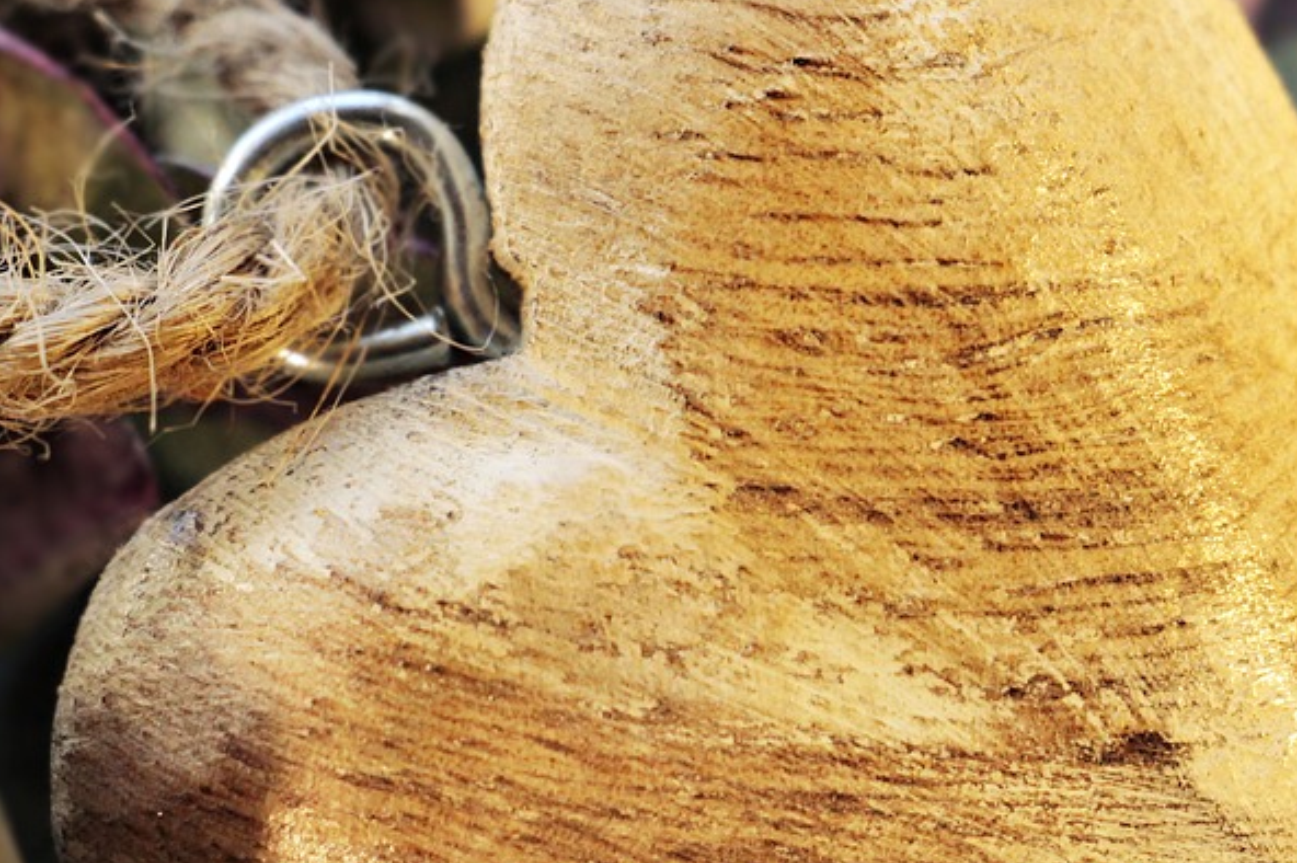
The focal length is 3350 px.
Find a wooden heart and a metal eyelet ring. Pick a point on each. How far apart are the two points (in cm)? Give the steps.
Wooden heart: at (877, 590), depth ≈ 12.2 cm
Metal eyelet ring: at (448, 206), depth ≈ 13.0 cm
Offset across the image ≈ 2.2 cm
Depth offset = 13.0 − 12.2 = 0.8 cm
Distance = √(offset across the image² + depth offset²) = √(2.2² + 0.8²) = 2.3 cm
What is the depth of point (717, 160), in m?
0.12
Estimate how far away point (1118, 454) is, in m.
0.12
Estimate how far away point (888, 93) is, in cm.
12.1
